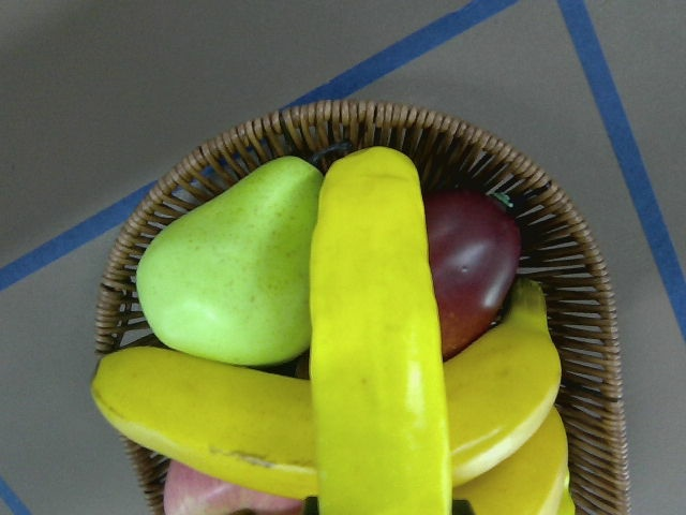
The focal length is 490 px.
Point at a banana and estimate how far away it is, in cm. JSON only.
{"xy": [525, 485], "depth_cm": 17.5}
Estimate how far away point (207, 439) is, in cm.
16.8
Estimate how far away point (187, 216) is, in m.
0.194
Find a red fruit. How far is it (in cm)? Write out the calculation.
Position in the image: (475, 246)
Edges: (467, 190), (484, 331)
Size in pixels = sqrt((484 - 467)^2 + (331 - 190)^2) = 142 px
True size: about 5.5 cm
Depth = focal length * true size / size in pixels = 490 * 5.5 / 142 = 19.0 cm
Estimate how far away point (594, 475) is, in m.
0.239
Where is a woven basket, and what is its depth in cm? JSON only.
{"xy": [453, 155], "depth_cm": 20.4}
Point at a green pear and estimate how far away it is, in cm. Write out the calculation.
Position in the image: (222, 279)
Edges: (219, 361), (232, 187)
Size in pixels = sqrt((232 - 219)^2 + (361 - 187)^2) = 174 px
True size: about 6.6 cm
Depth = focal length * true size / size in pixels = 490 * 6.6 / 174 = 18.6 cm
